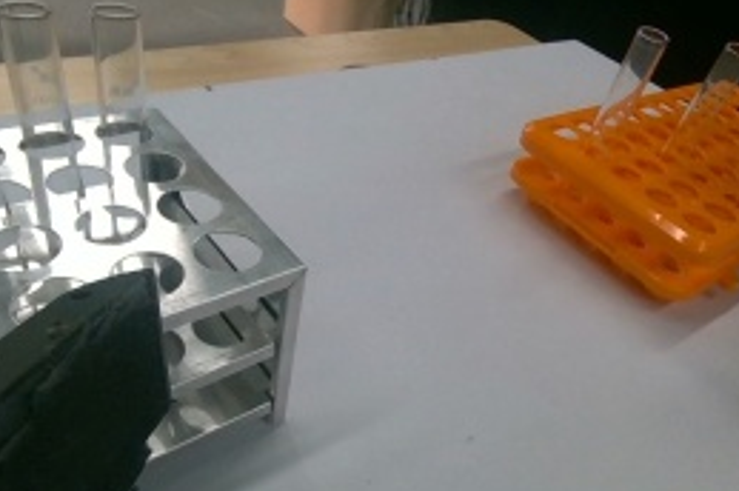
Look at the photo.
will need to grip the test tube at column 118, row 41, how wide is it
About 1.5 cm.
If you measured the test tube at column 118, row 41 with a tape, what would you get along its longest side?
About 4.2 cm.
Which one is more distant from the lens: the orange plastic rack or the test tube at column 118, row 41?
The orange plastic rack.
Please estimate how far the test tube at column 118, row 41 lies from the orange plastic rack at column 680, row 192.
About 27.7 cm.
